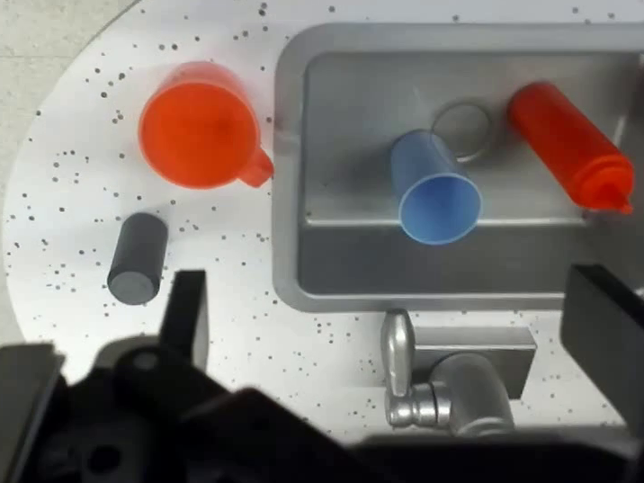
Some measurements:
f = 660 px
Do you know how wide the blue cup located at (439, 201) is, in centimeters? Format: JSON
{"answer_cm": 4.4}
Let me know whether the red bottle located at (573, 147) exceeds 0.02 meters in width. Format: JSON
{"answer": true}
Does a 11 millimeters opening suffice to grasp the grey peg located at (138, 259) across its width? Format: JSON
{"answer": false}
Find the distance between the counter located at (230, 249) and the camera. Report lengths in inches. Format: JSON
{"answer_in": 15.7}
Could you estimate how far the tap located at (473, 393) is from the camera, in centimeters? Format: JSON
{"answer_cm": 40.1}
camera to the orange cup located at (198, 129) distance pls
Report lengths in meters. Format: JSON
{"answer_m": 0.306}
